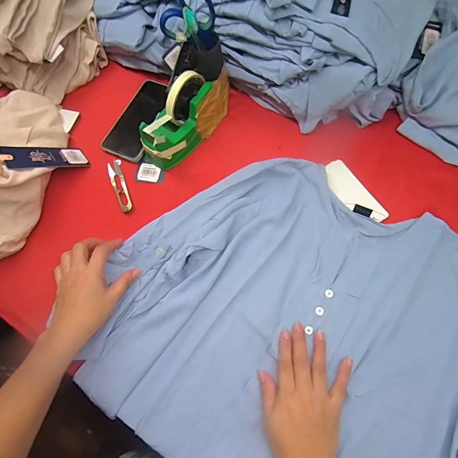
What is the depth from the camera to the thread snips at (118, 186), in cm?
48.4
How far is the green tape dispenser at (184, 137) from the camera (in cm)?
46.9
